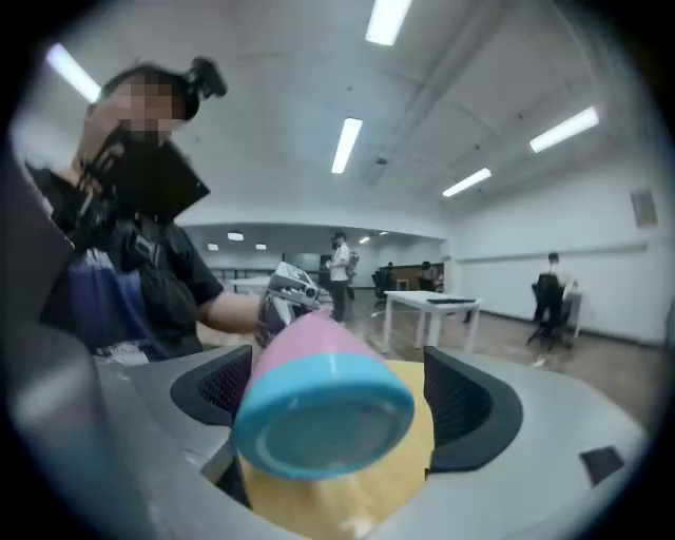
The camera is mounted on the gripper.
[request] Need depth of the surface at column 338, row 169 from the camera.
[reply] Roughly 303.0 cm
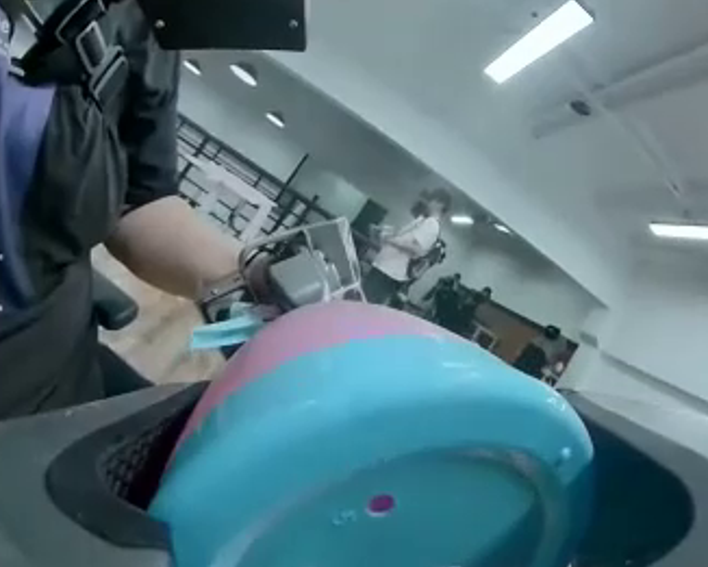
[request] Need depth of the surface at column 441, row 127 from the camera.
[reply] Roughly 425.5 cm
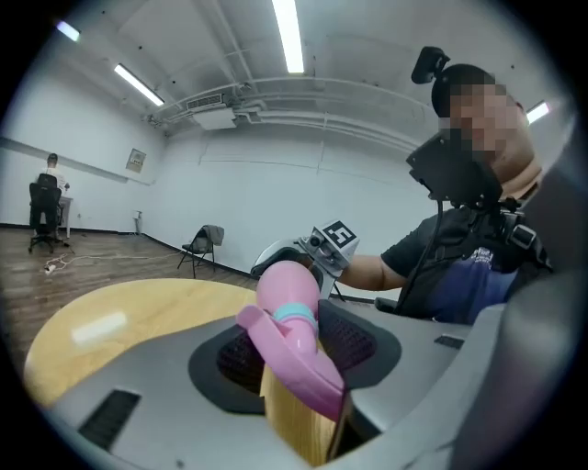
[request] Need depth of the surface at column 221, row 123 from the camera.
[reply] Roughly 260.2 cm
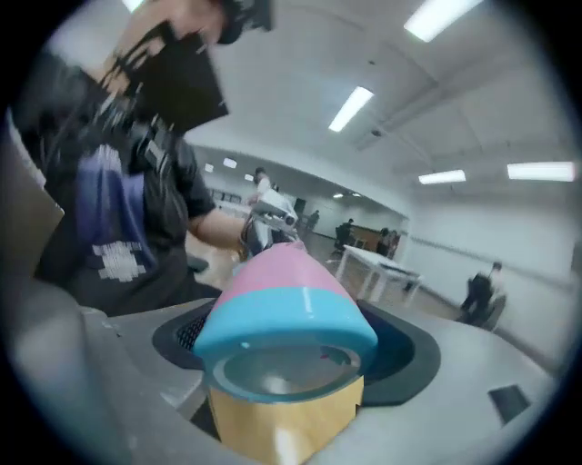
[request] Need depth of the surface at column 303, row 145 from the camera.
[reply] Roughly 395.3 cm
